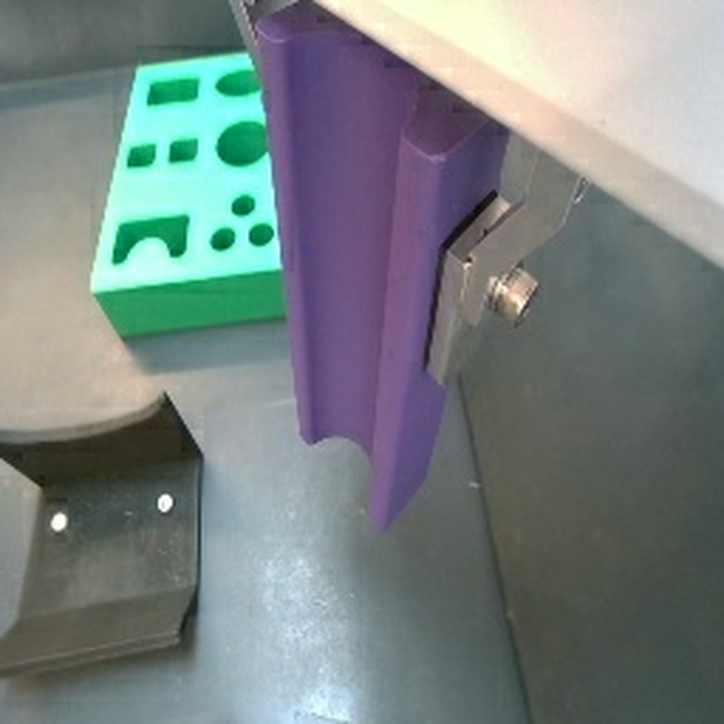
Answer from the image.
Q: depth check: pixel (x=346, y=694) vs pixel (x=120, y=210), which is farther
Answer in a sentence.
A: That's pixel (x=120, y=210).
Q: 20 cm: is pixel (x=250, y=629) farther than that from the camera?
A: Yes.
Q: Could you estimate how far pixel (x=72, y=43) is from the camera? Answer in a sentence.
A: Pixel (x=72, y=43) sits about 53.0 cm away.
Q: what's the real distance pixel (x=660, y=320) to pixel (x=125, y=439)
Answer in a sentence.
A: The distance is about 33.6 cm.
